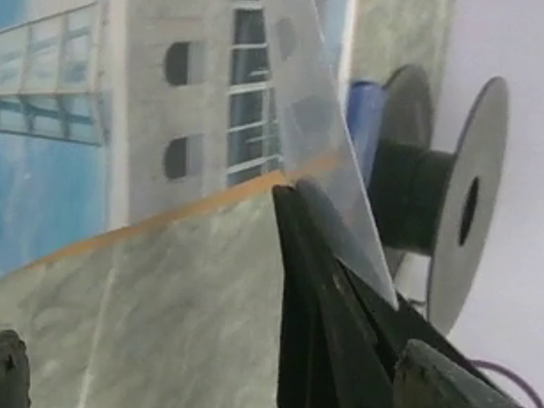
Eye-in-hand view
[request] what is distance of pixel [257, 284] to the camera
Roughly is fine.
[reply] 42 centimetres
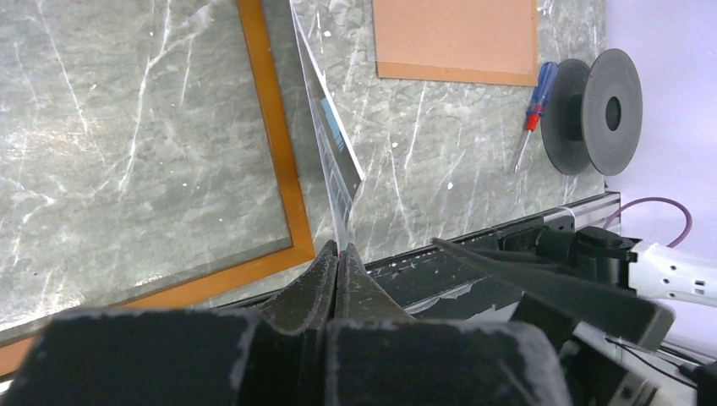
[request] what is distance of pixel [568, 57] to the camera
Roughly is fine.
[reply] 61 centimetres
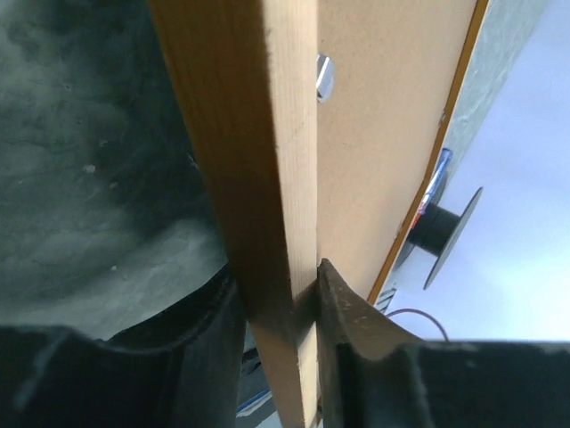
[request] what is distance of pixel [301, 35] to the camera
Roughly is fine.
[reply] 7 centimetres
